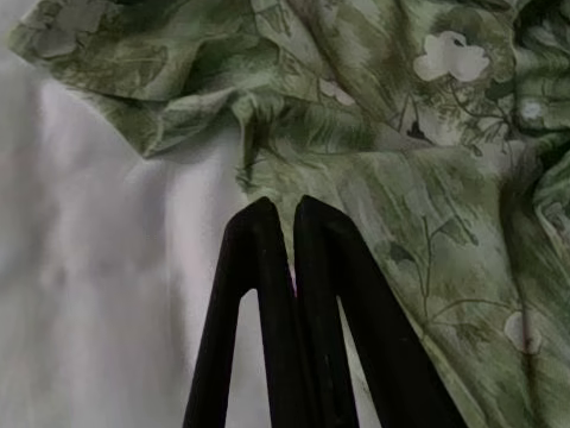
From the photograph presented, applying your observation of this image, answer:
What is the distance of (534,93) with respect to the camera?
52.7cm

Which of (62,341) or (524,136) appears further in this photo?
(524,136)

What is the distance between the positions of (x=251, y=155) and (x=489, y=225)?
13.8 centimetres

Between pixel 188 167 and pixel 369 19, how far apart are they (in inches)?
7.29

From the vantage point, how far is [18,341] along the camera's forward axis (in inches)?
13.72

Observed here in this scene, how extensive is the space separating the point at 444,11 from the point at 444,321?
239mm

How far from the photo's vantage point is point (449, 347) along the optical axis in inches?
16.19

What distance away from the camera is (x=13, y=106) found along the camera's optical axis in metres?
0.41

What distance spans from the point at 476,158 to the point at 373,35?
0.13 meters

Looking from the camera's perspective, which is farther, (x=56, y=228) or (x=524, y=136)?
(x=524, y=136)

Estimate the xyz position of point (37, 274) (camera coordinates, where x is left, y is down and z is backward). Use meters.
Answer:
(0.122, 0.030, -0.368)

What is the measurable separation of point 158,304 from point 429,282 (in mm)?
150

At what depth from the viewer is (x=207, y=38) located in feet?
1.46

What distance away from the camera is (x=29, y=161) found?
39.7cm

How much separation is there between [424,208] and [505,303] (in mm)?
69

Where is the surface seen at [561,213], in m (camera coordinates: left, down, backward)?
(-0.171, 0.001, -0.494)

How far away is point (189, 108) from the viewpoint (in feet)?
1.35

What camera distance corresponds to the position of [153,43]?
44.5 cm

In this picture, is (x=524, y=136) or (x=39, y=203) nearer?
(x=39, y=203)

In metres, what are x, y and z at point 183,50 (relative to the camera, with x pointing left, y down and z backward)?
(0.058, -0.091, -0.433)

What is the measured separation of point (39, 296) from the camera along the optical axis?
1.190 ft
